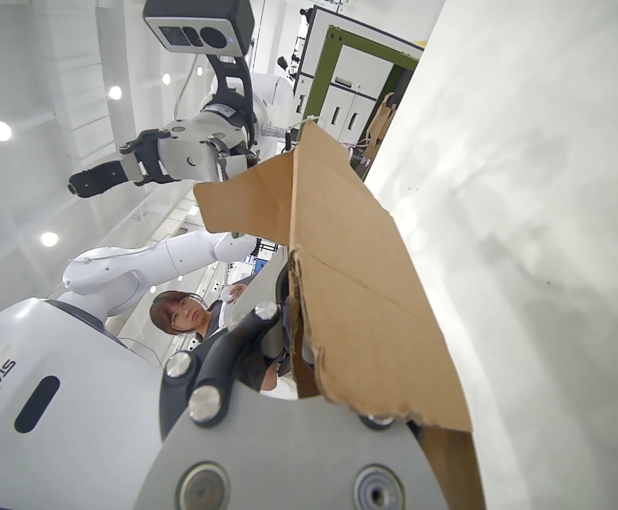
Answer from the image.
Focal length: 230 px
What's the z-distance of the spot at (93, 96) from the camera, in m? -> Depth: 3.667 m.
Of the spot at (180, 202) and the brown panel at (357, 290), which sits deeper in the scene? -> Looks like the spot at (180, 202).
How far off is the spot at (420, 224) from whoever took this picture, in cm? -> The spot at (420, 224) sits about 31.3 cm away.
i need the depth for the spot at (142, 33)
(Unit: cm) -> 381.6 cm from the camera.
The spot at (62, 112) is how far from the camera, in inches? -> Around 131.6 in.
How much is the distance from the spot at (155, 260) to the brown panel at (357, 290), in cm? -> I'd say 50.2 cm.
